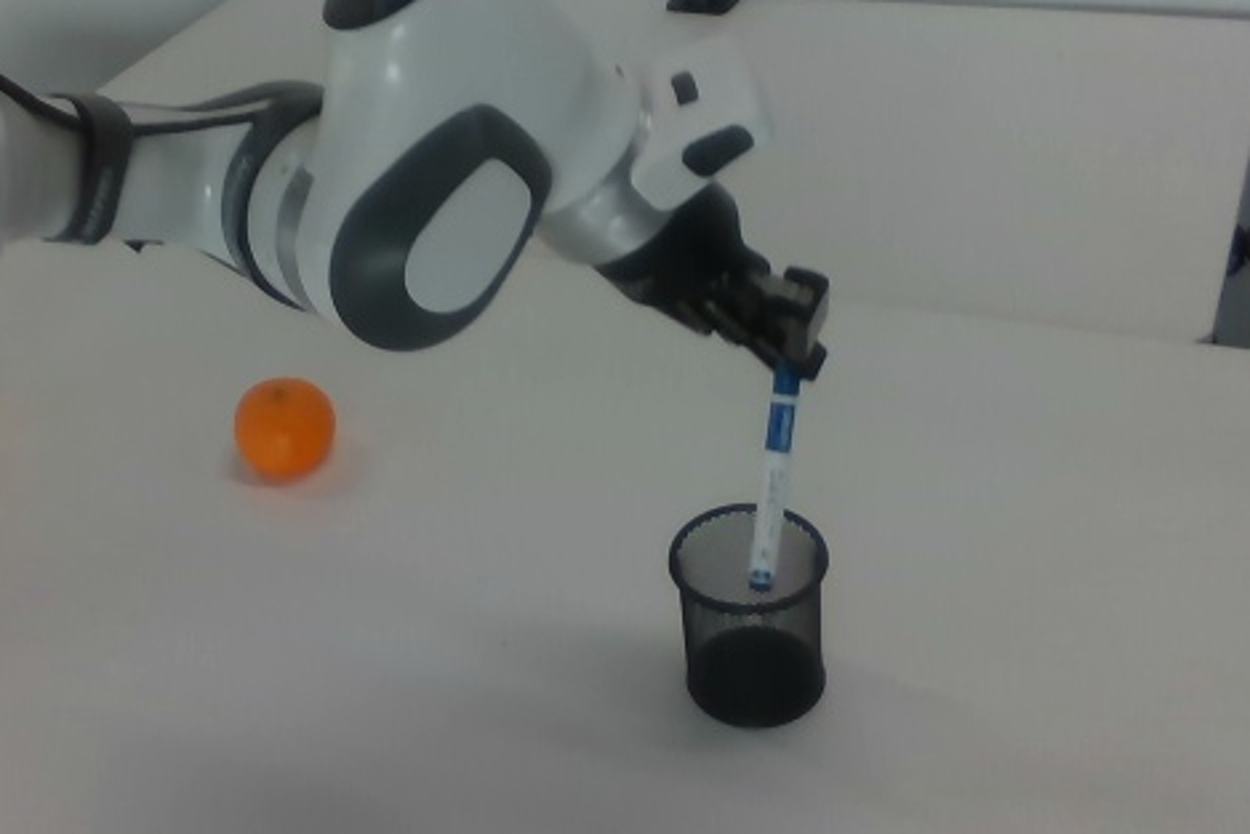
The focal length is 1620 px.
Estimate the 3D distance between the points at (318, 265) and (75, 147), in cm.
11.8
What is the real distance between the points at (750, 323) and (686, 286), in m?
0.065
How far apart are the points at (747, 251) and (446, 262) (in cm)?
19.6
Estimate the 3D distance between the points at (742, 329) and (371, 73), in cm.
27.4
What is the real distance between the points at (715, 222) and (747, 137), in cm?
6.2
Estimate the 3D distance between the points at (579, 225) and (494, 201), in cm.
7.9
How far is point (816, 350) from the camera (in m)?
0.879
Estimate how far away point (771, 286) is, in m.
0.806
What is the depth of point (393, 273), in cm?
66.5
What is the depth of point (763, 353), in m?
0.896
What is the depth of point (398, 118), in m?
0.665
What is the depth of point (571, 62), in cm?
69.7
